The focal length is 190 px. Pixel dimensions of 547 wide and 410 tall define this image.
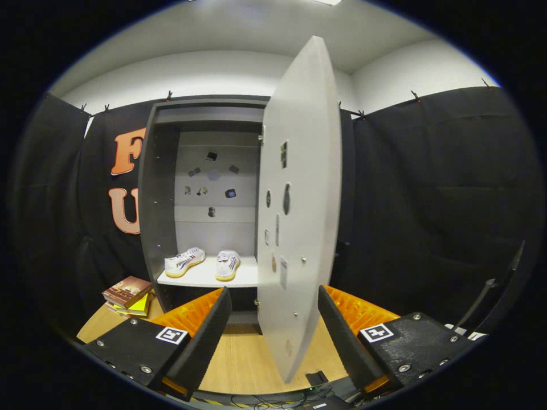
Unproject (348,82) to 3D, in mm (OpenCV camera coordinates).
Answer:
(889, -1703, 1627)

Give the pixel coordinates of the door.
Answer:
[299, 205]

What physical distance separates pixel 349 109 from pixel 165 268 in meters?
2.166

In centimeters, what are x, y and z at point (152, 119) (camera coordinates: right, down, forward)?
(-34.5, -28.5, 40.0)

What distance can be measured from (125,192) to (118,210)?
136 mm

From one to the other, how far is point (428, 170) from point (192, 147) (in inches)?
43.15

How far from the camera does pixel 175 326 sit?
7.3 centimetres

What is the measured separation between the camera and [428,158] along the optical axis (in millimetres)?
650

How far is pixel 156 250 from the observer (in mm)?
487

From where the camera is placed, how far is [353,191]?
1.157m

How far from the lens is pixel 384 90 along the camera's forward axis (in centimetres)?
123.2

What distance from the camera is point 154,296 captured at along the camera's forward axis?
0.676 m

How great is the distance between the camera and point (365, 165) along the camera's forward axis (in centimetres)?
108.1

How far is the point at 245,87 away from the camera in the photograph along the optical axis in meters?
1.290

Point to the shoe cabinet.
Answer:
(157, 188)

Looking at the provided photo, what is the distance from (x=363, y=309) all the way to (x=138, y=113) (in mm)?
1398

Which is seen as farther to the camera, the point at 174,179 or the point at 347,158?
the point at 347,158

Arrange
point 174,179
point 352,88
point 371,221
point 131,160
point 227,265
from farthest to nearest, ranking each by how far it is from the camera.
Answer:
point 352,88
point 371,221
point 131,160
point 174,179
point 227,265

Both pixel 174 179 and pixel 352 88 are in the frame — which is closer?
pixel 174 179
